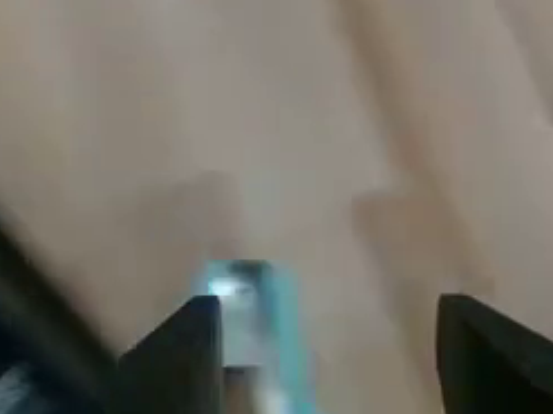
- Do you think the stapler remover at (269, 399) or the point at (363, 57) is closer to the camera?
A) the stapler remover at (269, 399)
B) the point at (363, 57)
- A
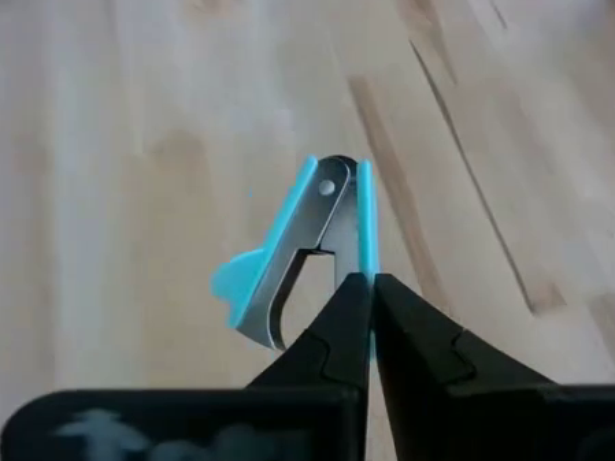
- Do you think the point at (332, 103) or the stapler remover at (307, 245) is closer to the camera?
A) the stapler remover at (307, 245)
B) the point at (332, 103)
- A
